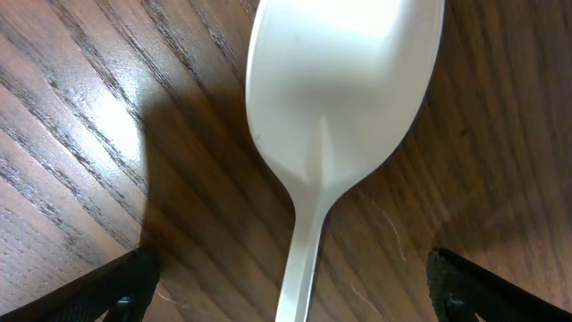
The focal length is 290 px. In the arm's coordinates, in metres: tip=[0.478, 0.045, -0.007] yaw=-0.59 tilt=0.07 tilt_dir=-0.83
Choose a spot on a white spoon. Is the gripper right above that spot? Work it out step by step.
White spoon: pixel (342, 53)
Where the gripper would land: (285, 263)
Offset right in the picture ≈ 0.013 m
Offset up in the picture ≈ 0.065 m
Picture right, in the arm's axes = (cos(yaw), sin(yaw)) = (cos(-0.59), sin(-0.59)) = (0.831, -0.556)
Picture up, in the arm's axes = (-sin(yaw), cos(yaw)) = (0.556, 0.831)
Move = offset right * picture right + offset up * picture up = 0.013 * (0.831, -0.556) + 0.065 * (0.556, 0.831) = (0.047, 0.047) m
Target = tip + move = (0.478, 0.045) + (0.047, 0.047) = (0.525, 0.092) m
Distance to move = sqrt(0.047^2 + 0.047^2) = 0.066 m
Lined up (within 0.02 m)? 0.066 >= 0.02, so no
